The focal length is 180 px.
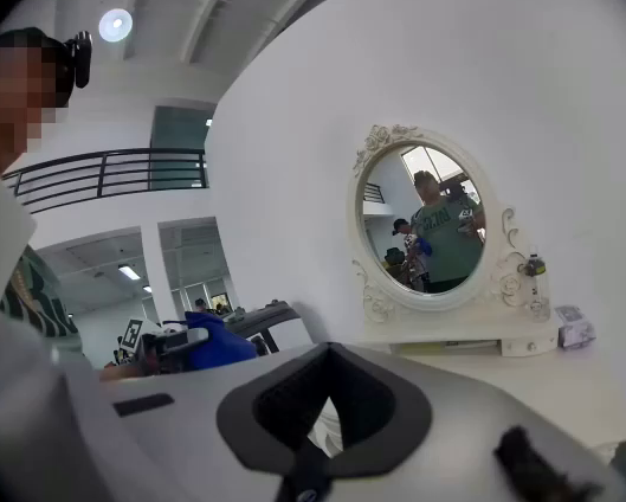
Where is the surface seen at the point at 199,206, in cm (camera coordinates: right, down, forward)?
(-161.8, -63.0, 231.3)

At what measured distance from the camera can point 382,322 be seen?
67.4 centimetres

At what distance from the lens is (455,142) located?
390mm

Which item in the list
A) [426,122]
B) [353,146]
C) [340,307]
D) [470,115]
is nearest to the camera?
[470,115]

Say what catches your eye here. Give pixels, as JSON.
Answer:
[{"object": "mirror", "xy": [421, 232]}]

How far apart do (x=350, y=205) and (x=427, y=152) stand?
34.3 cm

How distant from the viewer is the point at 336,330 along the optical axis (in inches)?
36.18

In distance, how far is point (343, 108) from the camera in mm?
654

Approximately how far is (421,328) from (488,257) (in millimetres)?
343

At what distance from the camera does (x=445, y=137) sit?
1.329ft

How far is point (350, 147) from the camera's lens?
67.1 centimetres

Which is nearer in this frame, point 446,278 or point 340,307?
point 446,278

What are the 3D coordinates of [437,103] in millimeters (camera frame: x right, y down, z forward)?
(383, -477, 397)

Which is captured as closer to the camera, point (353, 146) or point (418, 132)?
point (418, 132)

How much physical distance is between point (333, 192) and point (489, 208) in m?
0.600

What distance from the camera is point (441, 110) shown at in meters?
0.393

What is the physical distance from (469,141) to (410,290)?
541 mm

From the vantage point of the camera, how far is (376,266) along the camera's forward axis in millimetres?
680
